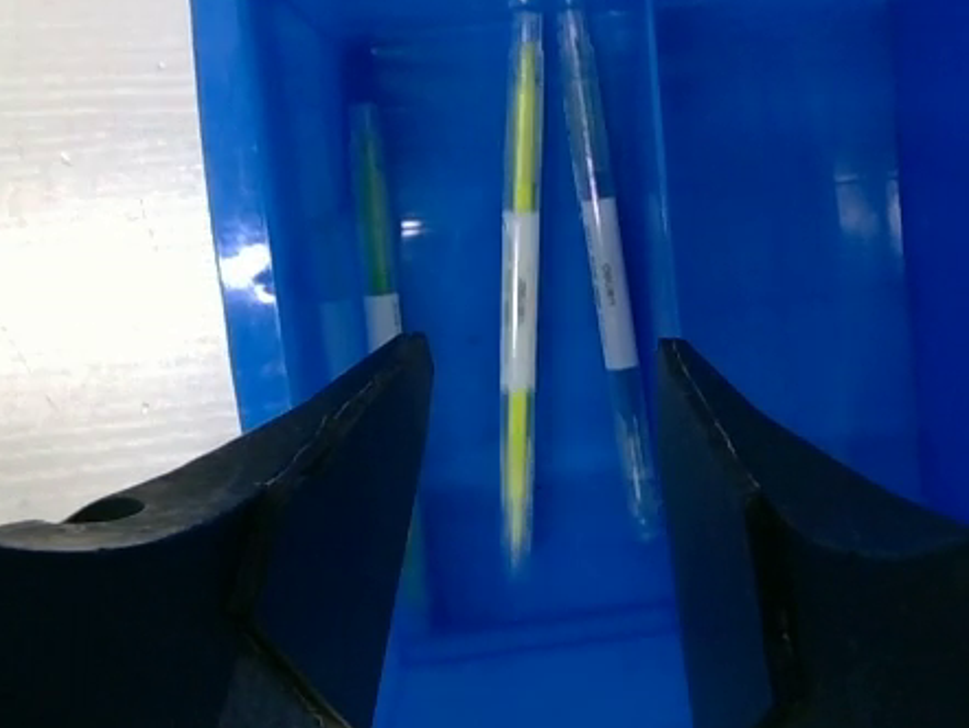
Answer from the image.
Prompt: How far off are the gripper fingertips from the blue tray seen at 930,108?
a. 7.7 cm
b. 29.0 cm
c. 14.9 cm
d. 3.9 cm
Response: c.

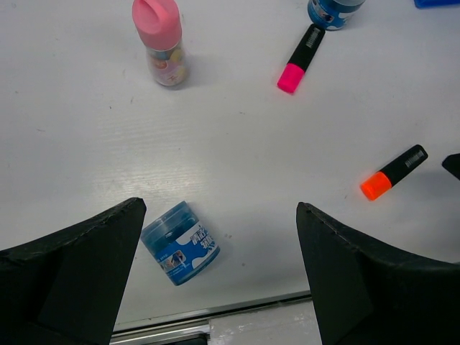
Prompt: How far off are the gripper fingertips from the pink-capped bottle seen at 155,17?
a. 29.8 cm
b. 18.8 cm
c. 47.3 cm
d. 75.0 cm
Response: b.

